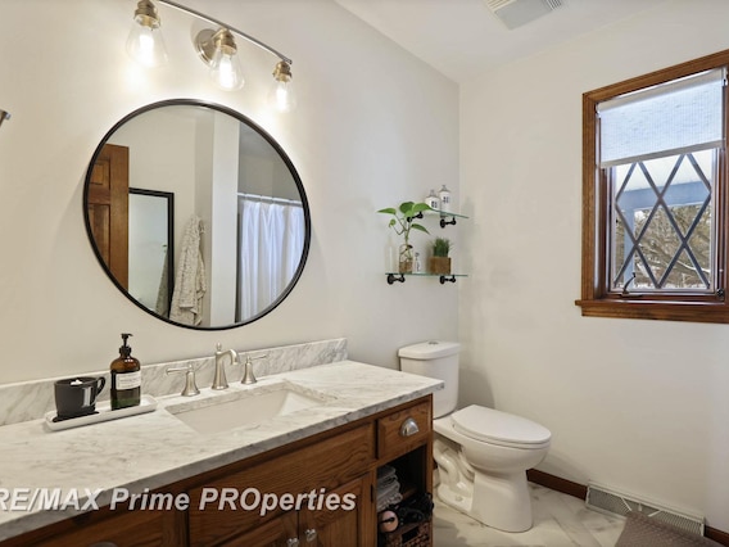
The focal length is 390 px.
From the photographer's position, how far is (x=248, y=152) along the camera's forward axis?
62.3 inches

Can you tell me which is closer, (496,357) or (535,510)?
(535,510)

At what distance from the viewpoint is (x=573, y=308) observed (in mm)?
2207

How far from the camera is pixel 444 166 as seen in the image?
8.39ft

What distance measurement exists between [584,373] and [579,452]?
1.46 feet

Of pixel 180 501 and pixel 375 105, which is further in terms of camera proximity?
pixel 375 105

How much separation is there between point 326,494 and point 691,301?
75.4 inches

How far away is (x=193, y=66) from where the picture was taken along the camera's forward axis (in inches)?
56.3

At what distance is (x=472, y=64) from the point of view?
8.06 ft

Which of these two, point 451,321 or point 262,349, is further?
point 451,321

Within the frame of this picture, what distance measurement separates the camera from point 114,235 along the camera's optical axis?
126 centimetres

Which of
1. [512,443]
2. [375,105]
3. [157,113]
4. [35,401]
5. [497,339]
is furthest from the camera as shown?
[497,339]

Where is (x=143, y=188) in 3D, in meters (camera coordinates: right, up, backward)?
(-0.75, 0.29, -1.32)

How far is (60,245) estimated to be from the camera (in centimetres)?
117

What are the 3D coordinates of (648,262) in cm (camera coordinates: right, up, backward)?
(150, 6, -208)

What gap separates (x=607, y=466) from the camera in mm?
2082

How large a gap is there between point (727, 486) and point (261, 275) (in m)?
2.26

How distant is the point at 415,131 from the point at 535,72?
31.8 inches

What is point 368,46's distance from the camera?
2082 millimetres

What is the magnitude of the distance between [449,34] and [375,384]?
1893mm

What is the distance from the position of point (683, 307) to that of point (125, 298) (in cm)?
236

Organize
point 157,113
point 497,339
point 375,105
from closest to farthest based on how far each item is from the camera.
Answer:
point 157,113 < point 375,105 < point 497,339

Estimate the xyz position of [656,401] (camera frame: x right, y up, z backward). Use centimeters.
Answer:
(145, -63, -195)
